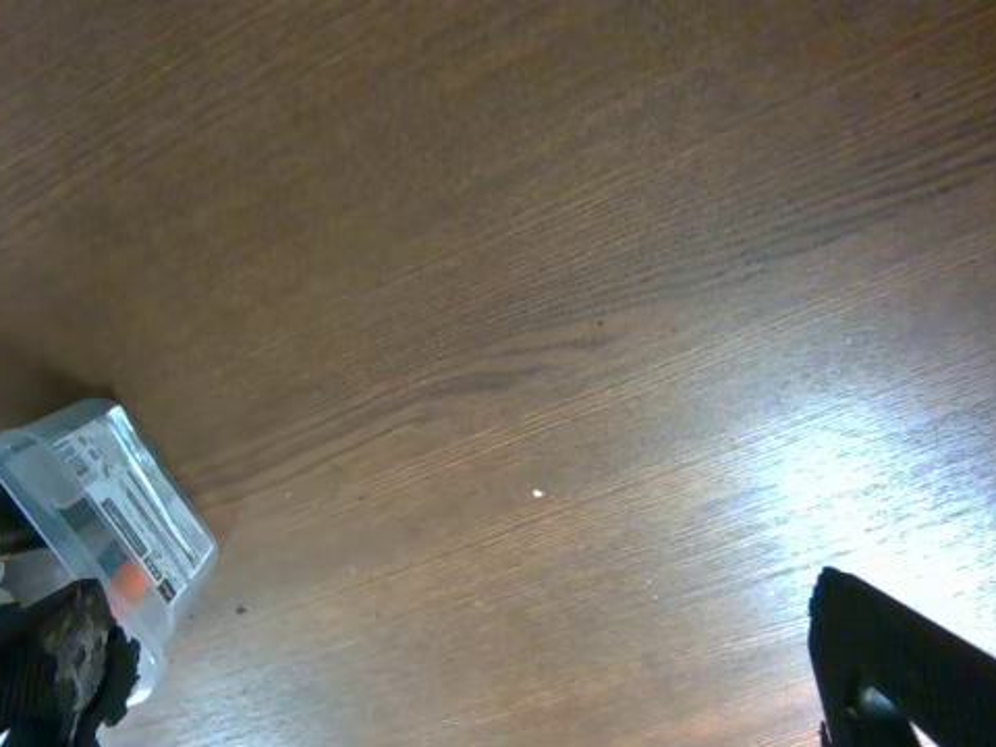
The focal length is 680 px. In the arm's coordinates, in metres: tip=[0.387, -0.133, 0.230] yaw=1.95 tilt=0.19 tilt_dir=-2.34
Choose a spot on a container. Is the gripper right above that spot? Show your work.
Container: pixel (61, 480)
Spot straight below the gripper: (478, 321)
Offset right in the image: about -0.169 m
Offset up in the image: about -0.057 m
Image right, in the arm's axes = (cos(yaw), sin(yaw)) = (cos(1.95), sin(1.95)) = (-0.370, 0.929)
Image up, in the arm's axes = (-sin(yaw), cos(yaw)) = (-0.929, -0.370)
Move = offset right * image right + offset up * image up = -0.169 * (-0.370, 0.929) + (-0.057) * (-0.929, -0.370) = (0.115, -0.136) m
Goal = tip + move = (0.387, -0.133) + (0.115, -0.136) = (0.502, -0.269) m
Length of the move = sqrt(0.115^2 + (-0.136)^2) = 0.178 m
Lined up (within 0.02 m)? 0.178 >= 0.02, so no
